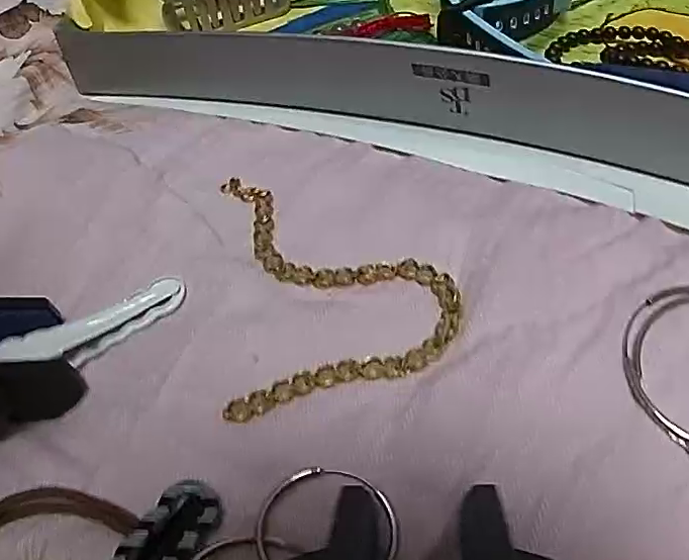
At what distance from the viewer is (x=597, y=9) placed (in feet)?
0.816

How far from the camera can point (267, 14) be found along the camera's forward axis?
27.2 centimetres

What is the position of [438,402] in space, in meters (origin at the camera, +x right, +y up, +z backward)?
(0.020, -0.026, -0.131)

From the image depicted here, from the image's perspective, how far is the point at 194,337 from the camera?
0.501 ft

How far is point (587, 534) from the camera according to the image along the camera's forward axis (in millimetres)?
104

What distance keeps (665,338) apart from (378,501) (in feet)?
0.255

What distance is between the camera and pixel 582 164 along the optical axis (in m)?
0.179

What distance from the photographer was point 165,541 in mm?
114

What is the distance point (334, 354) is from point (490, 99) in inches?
3.60

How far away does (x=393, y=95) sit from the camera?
19.3cm

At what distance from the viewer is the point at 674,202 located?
0.164 m

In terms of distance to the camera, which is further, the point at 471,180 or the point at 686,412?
the point at 471,180

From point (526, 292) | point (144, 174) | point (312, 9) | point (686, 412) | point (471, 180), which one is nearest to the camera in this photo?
point (686, 412)

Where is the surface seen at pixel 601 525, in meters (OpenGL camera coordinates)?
(0.049, -0.047, -0.105)

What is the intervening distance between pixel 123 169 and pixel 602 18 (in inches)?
8.18

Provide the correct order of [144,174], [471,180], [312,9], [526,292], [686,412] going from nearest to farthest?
[686,412], [526,292], [471,180], [144,174], [312,9]

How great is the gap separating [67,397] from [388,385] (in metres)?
0.081

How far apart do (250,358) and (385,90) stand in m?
0.098

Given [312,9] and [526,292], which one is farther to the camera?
[312,9]

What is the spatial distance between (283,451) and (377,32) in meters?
0.178

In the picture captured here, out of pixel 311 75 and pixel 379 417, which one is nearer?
pixel 379 417

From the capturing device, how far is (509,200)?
17.2 centimetres

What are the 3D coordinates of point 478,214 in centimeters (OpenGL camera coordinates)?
(3.7, 1.8, -17.0)
